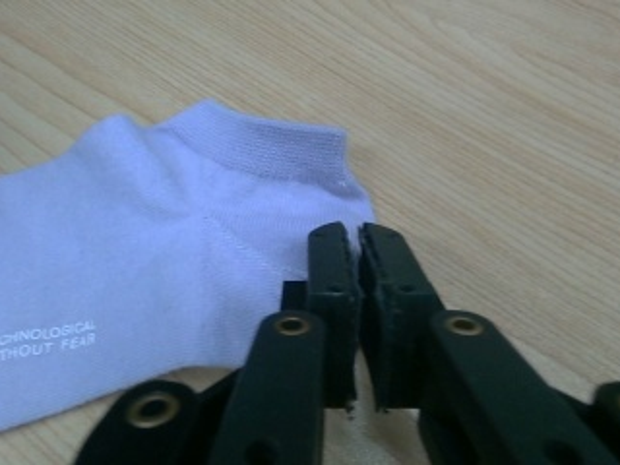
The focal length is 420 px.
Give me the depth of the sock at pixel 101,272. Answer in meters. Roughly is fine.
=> 0.10 m.
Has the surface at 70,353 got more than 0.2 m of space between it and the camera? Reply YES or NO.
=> NO.
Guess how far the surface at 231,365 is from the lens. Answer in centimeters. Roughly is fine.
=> The depth is 9 cm.
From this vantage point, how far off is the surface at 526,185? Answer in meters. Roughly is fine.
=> 0.12 m or so.
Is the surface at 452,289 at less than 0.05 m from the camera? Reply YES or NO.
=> NO.
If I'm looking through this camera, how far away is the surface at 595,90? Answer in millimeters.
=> 139 mm.
